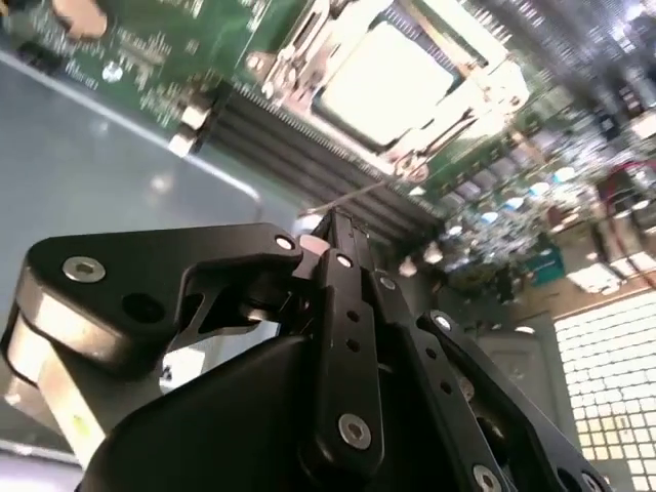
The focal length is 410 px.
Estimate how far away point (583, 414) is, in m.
0.202
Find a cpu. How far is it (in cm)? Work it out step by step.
Position in the image: (384, 70)
Endpoints: (356, 129), (419, 47)
Size in the image = sqrt((419 - 356)**2 + (129 - 47)**2) = 103 px
Physical size ~ 4.3 cm
Depth = focal length * physical size / size in the image = 410 * 4.3 / 103 = 17.1 cm
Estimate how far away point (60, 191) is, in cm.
16.6
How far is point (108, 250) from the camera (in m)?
0.076
